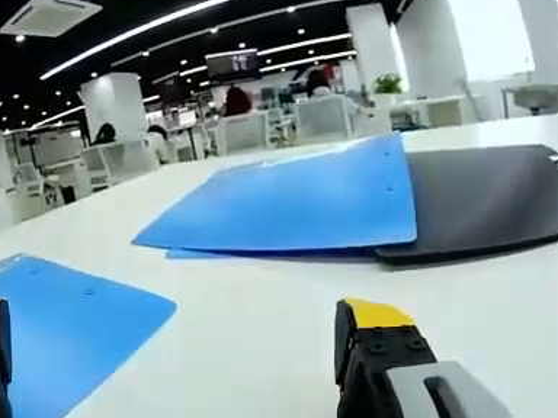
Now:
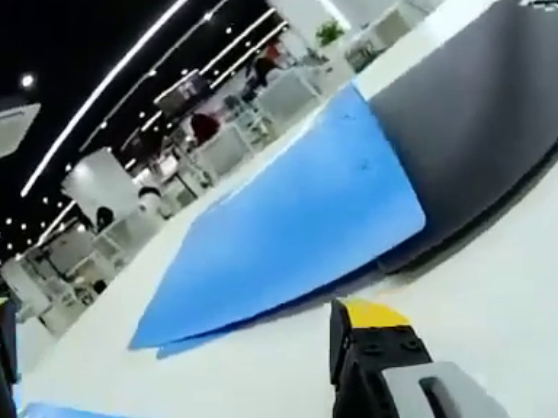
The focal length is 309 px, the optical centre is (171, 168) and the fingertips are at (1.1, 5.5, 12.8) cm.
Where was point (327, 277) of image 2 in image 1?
[325, 245]
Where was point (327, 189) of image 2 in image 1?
[349, 193]
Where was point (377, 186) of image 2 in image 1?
[391, 206]
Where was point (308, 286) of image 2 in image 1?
[308, 245]
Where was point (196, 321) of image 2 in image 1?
[206, 240]
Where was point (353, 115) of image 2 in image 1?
[393, 154]
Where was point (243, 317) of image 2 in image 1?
[250, 249]
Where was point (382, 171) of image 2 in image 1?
[399, 199]
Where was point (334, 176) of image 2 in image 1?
[359, 187]
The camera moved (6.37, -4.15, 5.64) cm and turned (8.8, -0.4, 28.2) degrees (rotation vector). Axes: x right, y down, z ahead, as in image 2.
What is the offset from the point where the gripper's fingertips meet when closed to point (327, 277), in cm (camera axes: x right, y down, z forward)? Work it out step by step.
In image 1: (325, 245)
Lens distortion: too large to triangulate
Depth ≈ 15.8 cm
Right of the camera ≈ 9.2 cm
Down from the camera ≈ 6.5 cm
From the fingertips = (right, down, depth) − fingertips = (9.2, 6.5, 15.8) − (1.1, 5.5, 12.8) = (8.1, 1.0, 3.0) cm
Between the fingers? no
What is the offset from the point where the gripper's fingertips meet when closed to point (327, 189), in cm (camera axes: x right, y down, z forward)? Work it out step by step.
In image 1: (349, 193)
Lens distortion: too large to triangulate
Depth ≈ 22.1 cm
Right of the camera ≈ 12.3 cm
Down from the camera ≈ 1.6 cm
From the fingertips = (right, down, depth) − fingertips = (12.3, 1.6, 22.1) − (1.1, 5.5, 12.8) = (11.2, -3.9, 9.3) cm
Between the fingers? no
